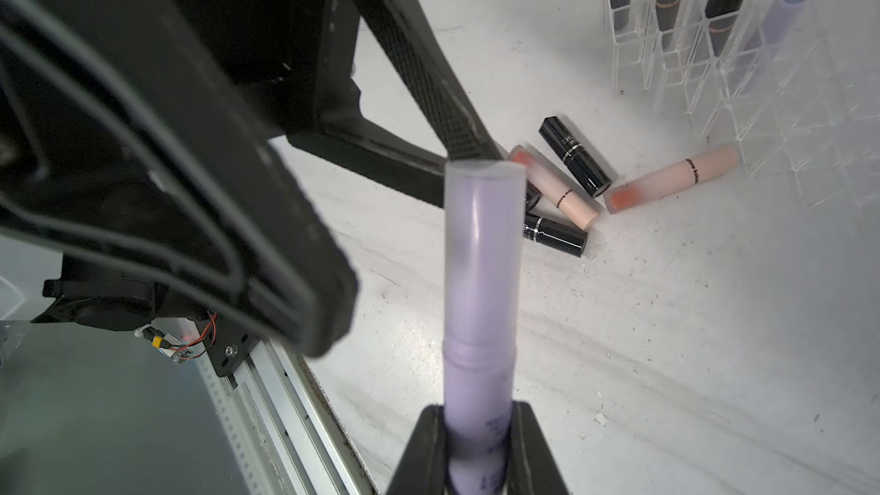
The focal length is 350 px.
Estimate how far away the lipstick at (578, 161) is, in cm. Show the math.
Actual span ≈ 7.7 cm
Opposite edges: (544, 119), (603, 191)
Span in the image = √((603 - 544)² + (191 - 119)²) = 93 px
Depth = focal length × actual span / span in the image = 350 × 7.7 / 93 = 29.0 cm
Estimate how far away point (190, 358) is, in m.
0.400
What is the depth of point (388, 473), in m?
0.303
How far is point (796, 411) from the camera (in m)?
0.220
